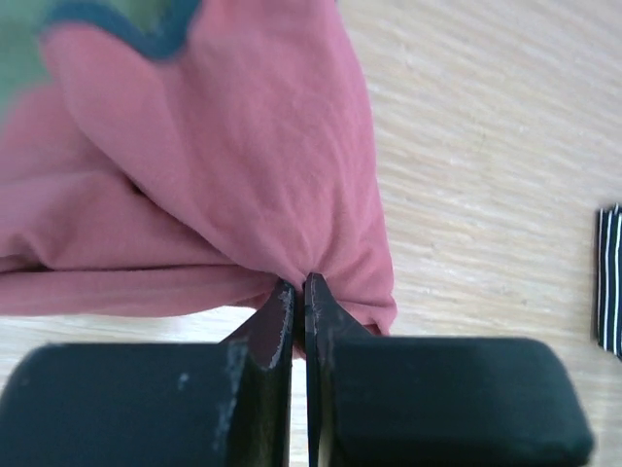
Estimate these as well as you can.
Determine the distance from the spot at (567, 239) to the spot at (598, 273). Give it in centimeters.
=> 6.9cm
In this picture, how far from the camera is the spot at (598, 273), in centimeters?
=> 46.8cm
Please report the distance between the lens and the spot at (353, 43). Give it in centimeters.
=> 35.2cm
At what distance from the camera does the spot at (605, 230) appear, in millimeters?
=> 460mm
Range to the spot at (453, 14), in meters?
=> 0.390m
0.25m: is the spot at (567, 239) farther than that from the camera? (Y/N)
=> Y
